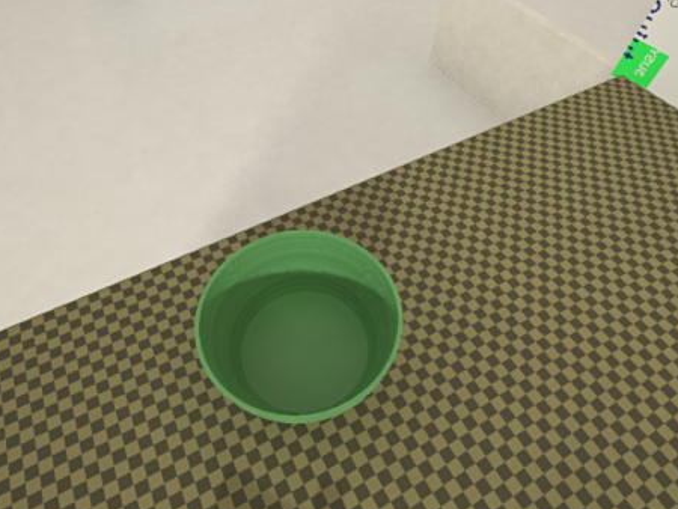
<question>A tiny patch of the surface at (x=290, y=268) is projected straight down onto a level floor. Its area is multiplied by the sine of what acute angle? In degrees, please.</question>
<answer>16</answer>
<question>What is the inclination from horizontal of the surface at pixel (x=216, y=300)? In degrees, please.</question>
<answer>81</answer>
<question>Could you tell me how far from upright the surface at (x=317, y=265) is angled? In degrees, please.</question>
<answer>15</answer>
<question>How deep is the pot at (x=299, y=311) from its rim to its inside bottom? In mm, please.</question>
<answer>55</answer>
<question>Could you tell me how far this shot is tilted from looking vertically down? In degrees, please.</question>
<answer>34</answer>
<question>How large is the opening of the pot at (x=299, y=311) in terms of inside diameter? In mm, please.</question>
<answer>115</answer>
